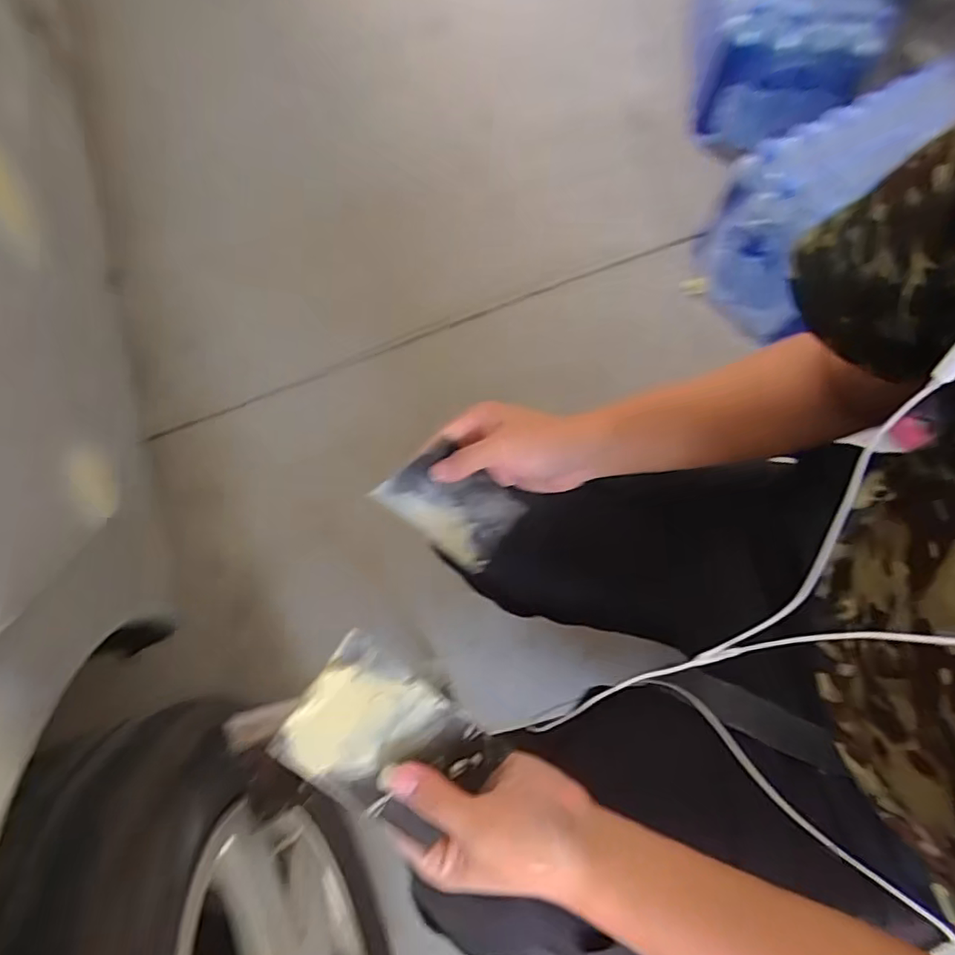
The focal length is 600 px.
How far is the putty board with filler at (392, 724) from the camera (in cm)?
34.7
